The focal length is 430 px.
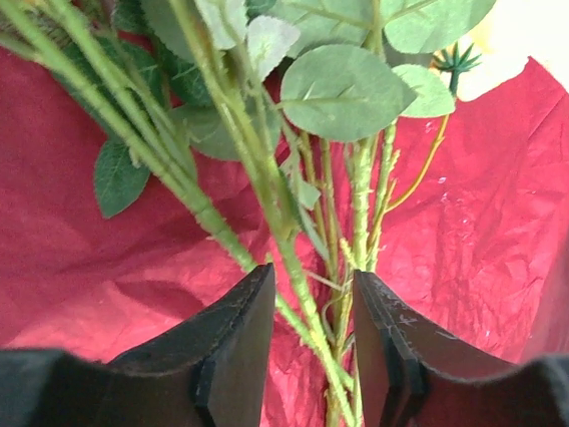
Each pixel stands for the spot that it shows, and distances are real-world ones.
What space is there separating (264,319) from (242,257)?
46 mm

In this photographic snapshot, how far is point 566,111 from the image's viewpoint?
271 millimetres

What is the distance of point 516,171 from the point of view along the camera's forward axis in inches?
10.44

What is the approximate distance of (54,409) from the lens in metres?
0.032

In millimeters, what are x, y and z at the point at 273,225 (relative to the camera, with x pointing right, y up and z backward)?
(-3, -4, -143)

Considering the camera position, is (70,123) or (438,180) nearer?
(70,123)

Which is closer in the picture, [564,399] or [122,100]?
[564,399]

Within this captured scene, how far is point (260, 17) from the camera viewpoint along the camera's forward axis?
123 millimetres

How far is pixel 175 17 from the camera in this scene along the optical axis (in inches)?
4.89

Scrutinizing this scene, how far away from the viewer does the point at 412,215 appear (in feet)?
0.747

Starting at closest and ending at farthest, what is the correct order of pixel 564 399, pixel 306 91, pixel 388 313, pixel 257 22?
pixel 564 399 → pixel 388 313 → pixel 257 22 → pixel 306 91

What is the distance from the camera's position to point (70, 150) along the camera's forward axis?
14.4cm

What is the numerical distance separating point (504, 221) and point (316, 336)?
167mm

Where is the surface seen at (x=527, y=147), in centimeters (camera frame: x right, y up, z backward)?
(15.7, 4.3, -26.7)

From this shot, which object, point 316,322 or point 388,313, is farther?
point 316,322

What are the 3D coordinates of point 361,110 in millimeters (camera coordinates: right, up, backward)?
(25, 34, -141)

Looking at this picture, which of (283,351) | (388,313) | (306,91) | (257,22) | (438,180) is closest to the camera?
(388,313)

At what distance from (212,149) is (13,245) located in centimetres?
6.7

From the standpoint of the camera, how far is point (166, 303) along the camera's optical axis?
0.533 ft

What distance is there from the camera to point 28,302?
140mm

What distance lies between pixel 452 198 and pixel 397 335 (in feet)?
0.586

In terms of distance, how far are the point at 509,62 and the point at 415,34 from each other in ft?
0.226

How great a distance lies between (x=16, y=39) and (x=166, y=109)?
0.042m
